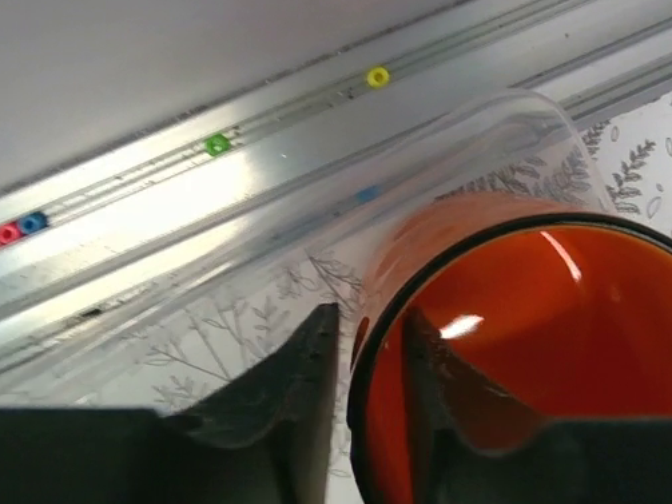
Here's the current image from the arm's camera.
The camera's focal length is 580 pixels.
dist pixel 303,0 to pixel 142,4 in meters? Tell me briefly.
About 0.050m, straight-line.
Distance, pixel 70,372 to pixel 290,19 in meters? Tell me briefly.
The distance is about 0.136m.
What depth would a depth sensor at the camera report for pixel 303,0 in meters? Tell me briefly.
It's 0.186m away.
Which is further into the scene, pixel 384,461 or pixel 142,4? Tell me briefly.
Looks like pixel 142,4.
